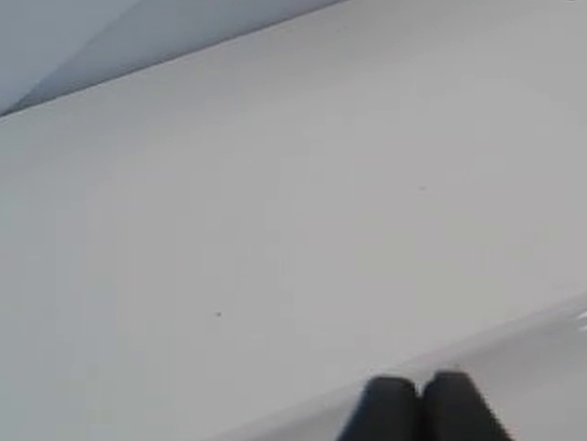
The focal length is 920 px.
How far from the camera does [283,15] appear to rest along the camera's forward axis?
485mm

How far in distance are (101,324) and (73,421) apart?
0.138 ft

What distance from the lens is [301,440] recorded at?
0.815 feet

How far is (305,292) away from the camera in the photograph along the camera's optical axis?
0.308m

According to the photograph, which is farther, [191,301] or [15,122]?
[15,122]

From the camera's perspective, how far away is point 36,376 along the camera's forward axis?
308 millimetres

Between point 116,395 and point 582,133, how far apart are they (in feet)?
0.632

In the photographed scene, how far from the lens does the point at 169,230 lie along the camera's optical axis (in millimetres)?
356

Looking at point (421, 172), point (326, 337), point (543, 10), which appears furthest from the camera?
point (543, 10)

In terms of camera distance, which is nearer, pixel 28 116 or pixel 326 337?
pixel 326 337

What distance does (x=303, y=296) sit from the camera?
307 mm

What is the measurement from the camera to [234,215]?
0.354m

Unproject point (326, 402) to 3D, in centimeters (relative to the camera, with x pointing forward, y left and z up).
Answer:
(25.5, -0.9, -5.0)

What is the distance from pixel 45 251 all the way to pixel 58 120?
4.07 inches

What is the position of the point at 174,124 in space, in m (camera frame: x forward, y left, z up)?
(0.421, 0.052, 0.043)

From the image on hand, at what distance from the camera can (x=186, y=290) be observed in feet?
1.065

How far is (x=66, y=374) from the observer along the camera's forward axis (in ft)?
0.998

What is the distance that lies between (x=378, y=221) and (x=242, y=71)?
149 mm

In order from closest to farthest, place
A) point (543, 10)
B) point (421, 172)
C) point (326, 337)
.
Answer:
1. point (326, 337)
2. point (421, 172)
3. point (543, 10)

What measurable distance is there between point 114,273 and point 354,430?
0.254 meters

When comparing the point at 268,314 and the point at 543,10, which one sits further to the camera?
the point at 543,10

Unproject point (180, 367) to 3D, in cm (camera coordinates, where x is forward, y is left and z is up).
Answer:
(29.4, 3.5, -4.6)

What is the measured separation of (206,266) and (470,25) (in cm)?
18.9
